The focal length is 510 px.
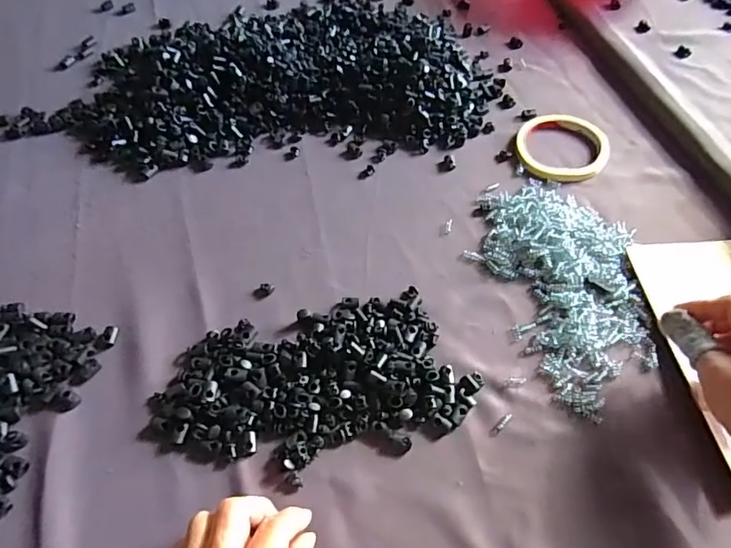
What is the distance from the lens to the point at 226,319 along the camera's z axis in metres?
0.411

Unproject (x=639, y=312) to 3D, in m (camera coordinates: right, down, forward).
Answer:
(0.230, 0.033, 0.421)

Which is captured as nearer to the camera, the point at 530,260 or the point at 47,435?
the point at 47,435

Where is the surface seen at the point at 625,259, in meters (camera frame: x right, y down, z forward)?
(0.231, -0.013, 0.446)

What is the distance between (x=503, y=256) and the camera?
44.4 centimetres

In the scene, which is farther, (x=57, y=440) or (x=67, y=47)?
(x=67, y=47)

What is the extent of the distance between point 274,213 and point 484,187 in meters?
0.205

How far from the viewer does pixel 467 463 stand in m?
0.355

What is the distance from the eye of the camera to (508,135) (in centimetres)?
54.2

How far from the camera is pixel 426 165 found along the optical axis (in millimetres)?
513

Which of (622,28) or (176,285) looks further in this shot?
(622,28)

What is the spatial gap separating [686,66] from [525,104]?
20.9cm

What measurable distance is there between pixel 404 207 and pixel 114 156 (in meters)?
0.289

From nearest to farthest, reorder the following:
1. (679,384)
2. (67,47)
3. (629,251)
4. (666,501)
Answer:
(666,501) → (679,384) → (629,251) → (67,47)

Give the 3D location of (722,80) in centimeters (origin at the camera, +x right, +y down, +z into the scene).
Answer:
(41.7, -22.6, 58.3)

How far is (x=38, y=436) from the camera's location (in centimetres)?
35.8

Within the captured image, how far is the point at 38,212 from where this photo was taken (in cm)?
47.2

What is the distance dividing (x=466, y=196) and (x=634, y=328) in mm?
190

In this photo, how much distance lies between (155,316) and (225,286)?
0.192 feet

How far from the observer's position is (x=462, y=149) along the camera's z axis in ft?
1.732

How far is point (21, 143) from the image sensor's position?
51.7 cm

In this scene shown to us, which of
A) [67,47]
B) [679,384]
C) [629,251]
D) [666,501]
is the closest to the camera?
[666,501]

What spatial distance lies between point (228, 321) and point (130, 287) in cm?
9.1
